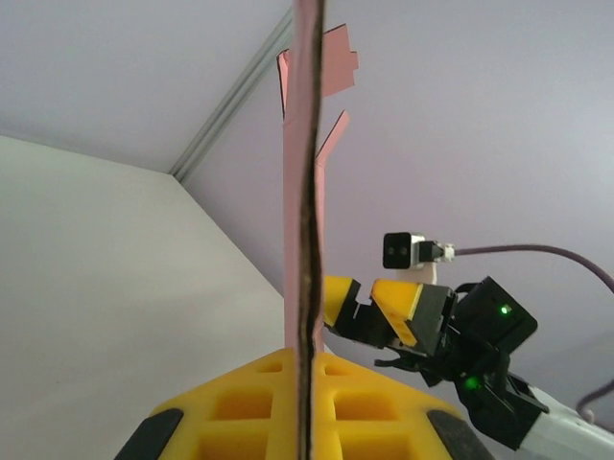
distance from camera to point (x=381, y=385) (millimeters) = 72
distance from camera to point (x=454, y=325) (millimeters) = 398
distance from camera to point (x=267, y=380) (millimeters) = 73
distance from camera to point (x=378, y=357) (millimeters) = 780
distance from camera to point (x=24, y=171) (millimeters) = 546
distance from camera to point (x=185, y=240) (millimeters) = 709
